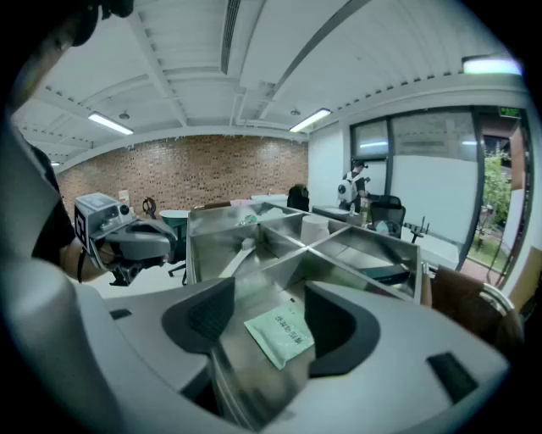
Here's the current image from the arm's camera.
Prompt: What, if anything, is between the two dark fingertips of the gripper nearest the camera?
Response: A small, flat, pale green packet lies between the fingertips.

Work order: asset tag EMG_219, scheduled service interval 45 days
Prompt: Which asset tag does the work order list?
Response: EMG_219

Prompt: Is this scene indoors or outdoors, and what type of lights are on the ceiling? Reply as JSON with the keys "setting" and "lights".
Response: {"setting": "indoors", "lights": "long strip lights"}

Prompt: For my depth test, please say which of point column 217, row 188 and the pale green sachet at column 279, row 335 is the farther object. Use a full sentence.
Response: Of point column 217, row 188 and the pale green sachet at column 279, row 335, the more remote from the camera is point column 217, row 188.

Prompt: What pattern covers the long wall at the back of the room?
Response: Brick pattern

